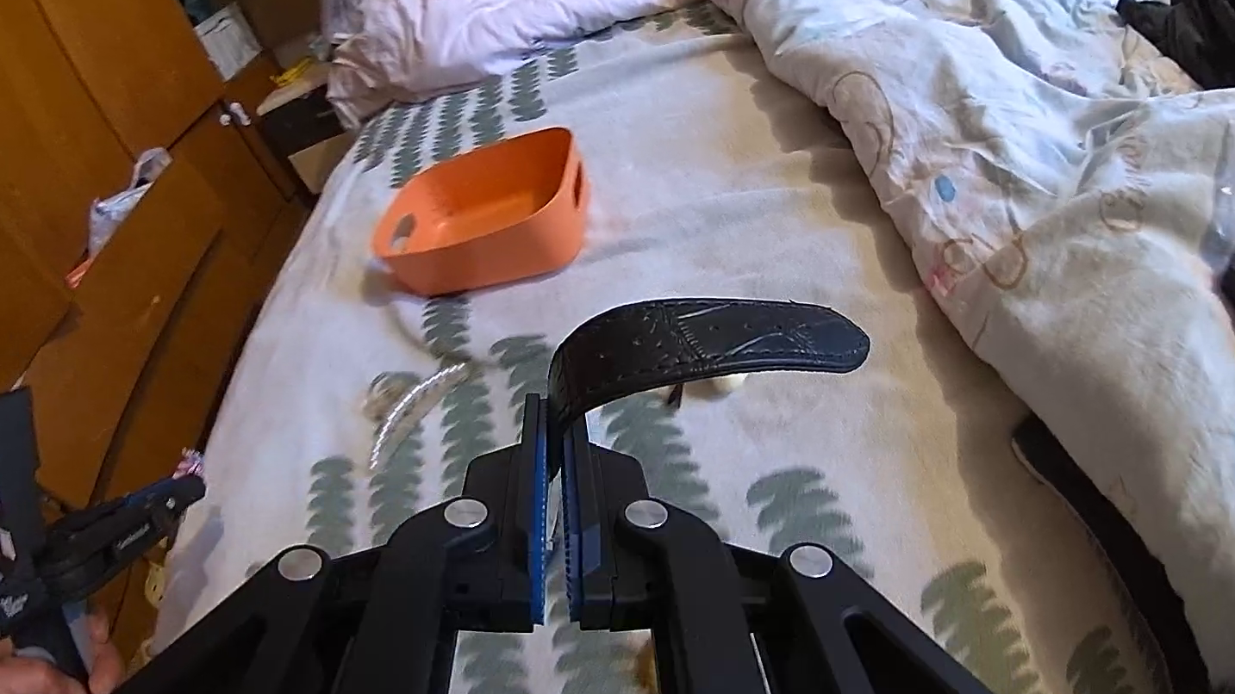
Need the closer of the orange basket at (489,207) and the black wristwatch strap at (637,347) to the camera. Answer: The black wristwatch strap is nearer.
